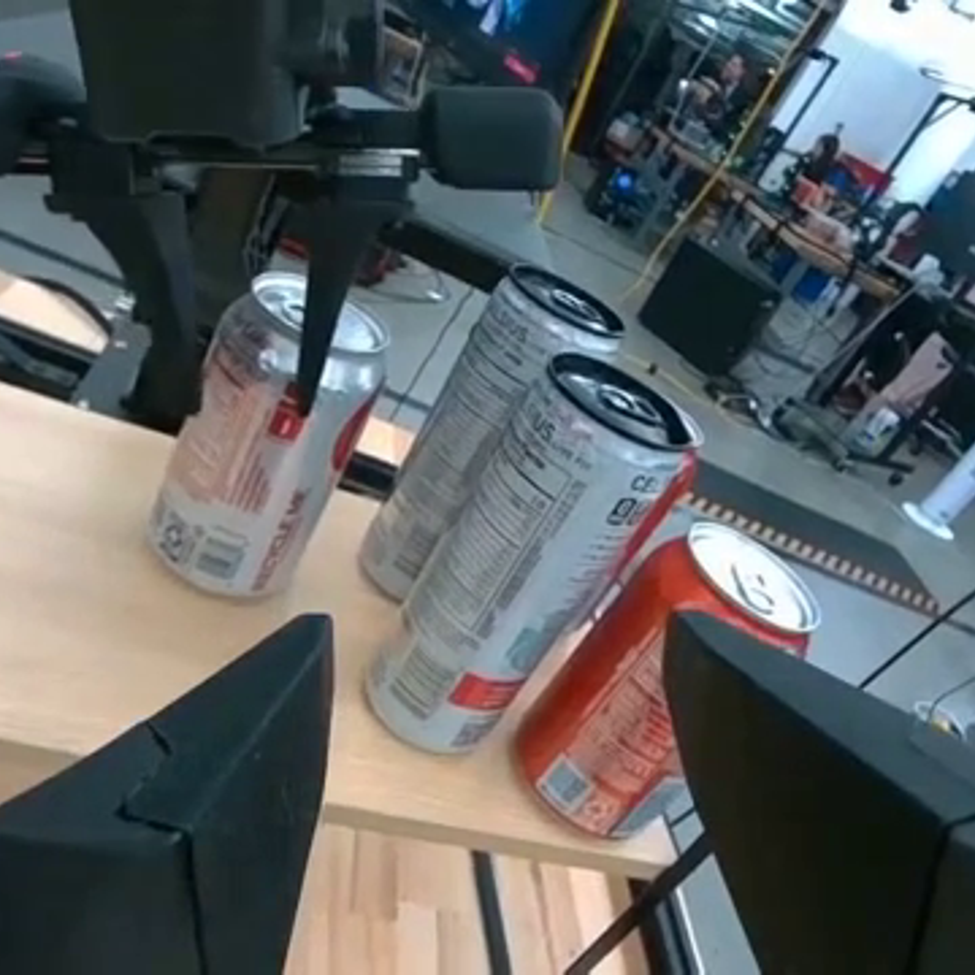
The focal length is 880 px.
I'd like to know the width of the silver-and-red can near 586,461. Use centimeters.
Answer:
5.4 centimeters
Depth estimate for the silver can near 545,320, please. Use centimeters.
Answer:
36.0 centimeters
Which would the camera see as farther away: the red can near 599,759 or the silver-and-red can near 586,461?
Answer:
The red can
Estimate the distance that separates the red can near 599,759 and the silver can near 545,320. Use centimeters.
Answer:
17.4 centimeters
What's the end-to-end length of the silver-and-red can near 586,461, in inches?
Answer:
6.3 inches
